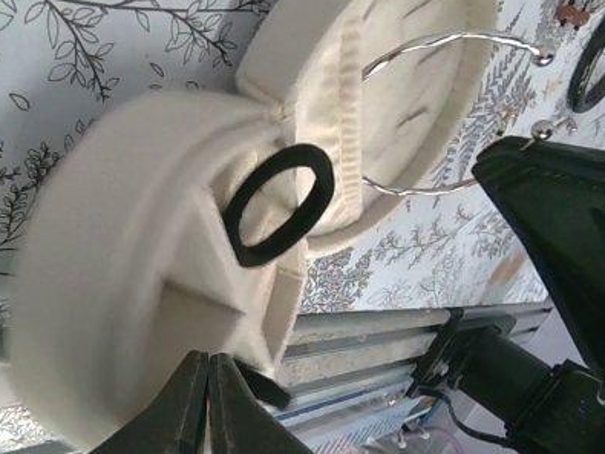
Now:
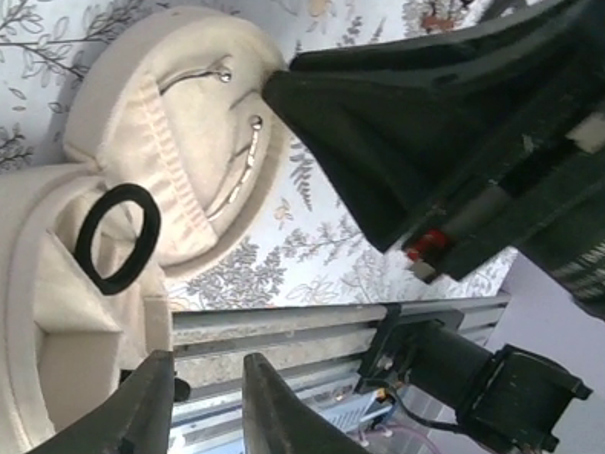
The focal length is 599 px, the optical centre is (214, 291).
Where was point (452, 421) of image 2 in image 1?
[501, 434]
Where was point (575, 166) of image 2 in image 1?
out of view
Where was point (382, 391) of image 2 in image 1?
[431, 397]
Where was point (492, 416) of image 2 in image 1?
[546, 436]
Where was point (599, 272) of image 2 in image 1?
moved
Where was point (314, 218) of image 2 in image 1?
[410, 220]
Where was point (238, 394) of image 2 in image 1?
[303, 398]
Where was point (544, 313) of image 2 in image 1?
hidden
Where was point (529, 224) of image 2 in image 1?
moved
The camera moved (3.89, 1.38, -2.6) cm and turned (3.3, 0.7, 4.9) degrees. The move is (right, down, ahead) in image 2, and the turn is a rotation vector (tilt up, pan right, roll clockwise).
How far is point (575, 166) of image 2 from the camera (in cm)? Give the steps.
Match in image 1: out of view, so can't triangulate
Estimated depth ~ 15.5 cm
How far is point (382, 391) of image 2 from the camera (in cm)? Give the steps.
Match in image 1: (431, 397)
Lens distortion: small
With the camera's turn undone = (431, 397) rotated by (-3.3, -0.7, -4.9) degrees = (435, 414)
Parallax in x = 435 - 382 = 53 px
Pixels from centre = 435 - 214 = 221 px
Depth = (focal length * move right - pixels from centre * move ahead) / parallax = (599 * 3.89 - 221 * (-2.6)) / 53 = (2330.11 - (-574.6)) / 53 = 2904.71 / 53 = 54.8 cm
